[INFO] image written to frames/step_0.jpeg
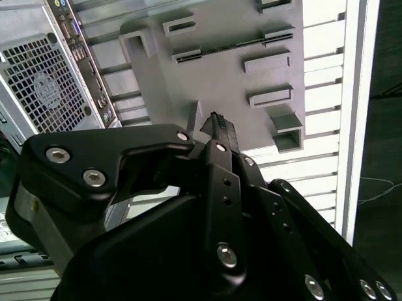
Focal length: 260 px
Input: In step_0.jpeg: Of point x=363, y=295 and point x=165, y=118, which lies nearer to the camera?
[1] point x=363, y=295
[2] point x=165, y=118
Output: [1] point x=363, y=295
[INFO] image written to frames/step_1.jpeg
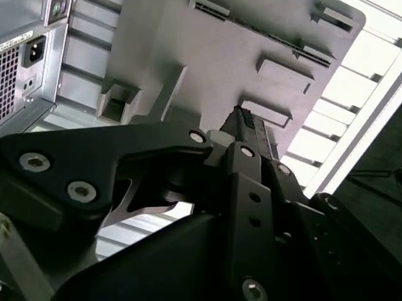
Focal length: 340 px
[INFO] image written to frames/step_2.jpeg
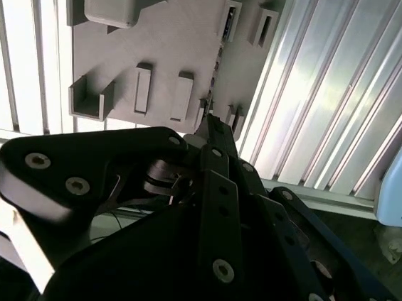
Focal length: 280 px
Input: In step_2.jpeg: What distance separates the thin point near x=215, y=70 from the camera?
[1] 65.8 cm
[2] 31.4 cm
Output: [2] 31.4 cm
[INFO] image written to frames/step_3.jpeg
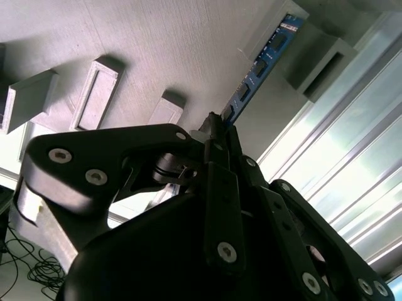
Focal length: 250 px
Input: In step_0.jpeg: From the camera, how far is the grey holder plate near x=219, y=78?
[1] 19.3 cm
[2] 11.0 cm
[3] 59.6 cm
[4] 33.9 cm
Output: [4] 33.9 cm
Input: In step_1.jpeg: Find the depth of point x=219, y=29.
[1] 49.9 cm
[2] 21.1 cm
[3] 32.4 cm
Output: [3] 32.4 cm
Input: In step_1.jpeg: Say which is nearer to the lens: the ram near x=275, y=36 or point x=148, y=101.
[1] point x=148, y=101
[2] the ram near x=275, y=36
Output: [2] the ram near x=275, y=36
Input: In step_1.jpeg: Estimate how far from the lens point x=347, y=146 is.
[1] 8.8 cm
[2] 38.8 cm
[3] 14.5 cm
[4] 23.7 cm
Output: [2] 38.8 cm
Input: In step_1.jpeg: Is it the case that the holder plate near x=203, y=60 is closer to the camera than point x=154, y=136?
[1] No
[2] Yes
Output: [1] No
